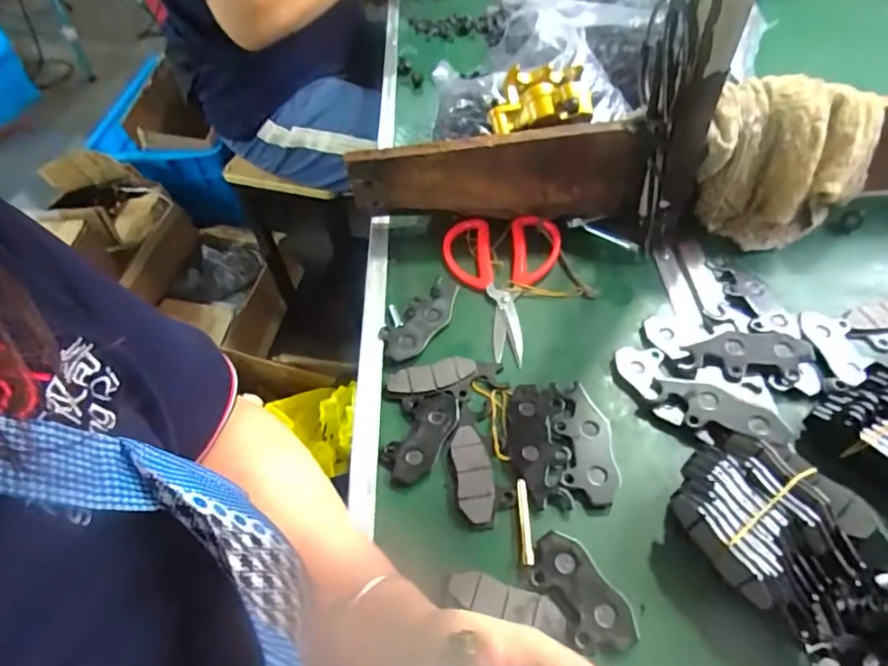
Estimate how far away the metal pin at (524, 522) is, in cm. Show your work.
Edge pixels: (521, 478), (528, 567)
Actual size ~ 6.0 cm
Size in the image = sqrt((528 - 521)**2 + (567 - 478)**2) = 89 px
Focal length ~ 540 px
Distance from the camera = focal length * actual size / size in the image = 540 * 6.0 / 89 = 36.4 cm
